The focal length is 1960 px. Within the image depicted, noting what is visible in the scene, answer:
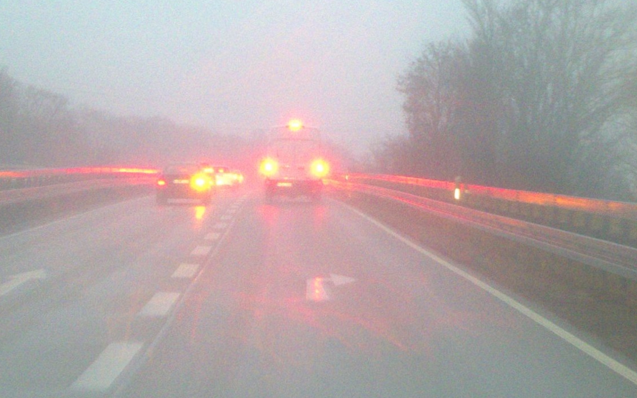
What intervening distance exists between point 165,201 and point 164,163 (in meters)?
1.22

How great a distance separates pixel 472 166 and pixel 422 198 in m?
1.15

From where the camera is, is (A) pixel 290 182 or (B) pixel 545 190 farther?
(A) pixel 290 182

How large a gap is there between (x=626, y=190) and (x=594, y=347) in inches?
133

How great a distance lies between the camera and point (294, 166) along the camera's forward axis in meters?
67.6

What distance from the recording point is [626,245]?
19.4m

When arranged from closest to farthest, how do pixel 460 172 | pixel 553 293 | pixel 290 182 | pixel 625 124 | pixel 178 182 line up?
pixel 625 124 → pixel 553 293 → pixel 460 172 → pixel 178 182 → pixel 290 182

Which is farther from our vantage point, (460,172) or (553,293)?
(460,172)

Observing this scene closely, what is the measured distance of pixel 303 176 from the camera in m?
67.6

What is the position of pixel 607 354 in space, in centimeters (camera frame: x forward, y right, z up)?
(1572, 232, -124)

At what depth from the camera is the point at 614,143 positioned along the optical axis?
63.0ft

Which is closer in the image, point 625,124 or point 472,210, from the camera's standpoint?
point 625,124

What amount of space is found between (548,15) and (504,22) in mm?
467

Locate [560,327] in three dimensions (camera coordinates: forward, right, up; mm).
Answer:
(18980, 2348, -1236)

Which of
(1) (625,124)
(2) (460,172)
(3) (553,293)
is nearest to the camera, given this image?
(1) (625,124)

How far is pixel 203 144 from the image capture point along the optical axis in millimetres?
62893

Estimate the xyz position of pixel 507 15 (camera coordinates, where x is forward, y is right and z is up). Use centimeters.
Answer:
(1937, 187, 181)

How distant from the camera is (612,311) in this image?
19.2m

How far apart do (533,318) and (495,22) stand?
9.65ft

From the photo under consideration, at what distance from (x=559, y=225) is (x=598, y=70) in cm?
158

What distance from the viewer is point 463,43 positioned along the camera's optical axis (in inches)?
759

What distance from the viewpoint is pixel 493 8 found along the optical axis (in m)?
19.4

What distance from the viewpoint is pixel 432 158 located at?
37695 mm
